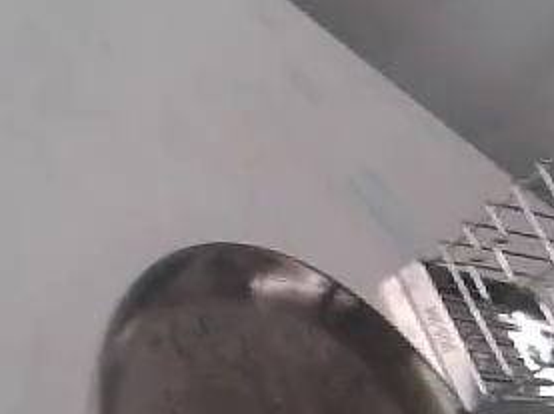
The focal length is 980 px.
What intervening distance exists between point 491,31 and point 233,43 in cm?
26.4

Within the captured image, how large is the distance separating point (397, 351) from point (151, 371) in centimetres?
17.0

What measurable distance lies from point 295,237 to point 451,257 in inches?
6.73

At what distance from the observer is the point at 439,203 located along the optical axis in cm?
73.8

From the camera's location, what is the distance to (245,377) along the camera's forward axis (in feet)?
1.32

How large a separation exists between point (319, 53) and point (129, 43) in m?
0.26

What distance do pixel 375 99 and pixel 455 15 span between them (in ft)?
0.31

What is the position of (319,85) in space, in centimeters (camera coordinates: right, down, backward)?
(3.0, -8.8, -71.6)

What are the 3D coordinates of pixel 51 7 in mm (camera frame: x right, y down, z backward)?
(-112, -99, -496)

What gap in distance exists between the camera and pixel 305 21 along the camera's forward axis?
793mm

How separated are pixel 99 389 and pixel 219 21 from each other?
370 mm

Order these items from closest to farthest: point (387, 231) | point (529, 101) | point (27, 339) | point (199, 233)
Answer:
point (27, 339)
point (199, 233)
point (387, 231)
point (529, 101)

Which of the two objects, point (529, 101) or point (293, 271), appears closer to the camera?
point (293, 271)

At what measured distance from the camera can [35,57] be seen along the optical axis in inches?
17.89

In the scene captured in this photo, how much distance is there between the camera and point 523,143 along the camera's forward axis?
888 mm

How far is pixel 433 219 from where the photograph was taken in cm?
70.4

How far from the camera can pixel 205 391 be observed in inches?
14.85

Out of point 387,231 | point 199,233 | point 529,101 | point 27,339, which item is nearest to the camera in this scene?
point 27,339

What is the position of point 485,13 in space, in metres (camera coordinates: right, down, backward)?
(0.167, -0.155, -0.801)

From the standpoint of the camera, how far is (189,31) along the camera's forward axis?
604 millimetres

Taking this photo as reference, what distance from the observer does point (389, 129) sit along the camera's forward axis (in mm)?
766

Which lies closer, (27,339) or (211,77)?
(27,339)
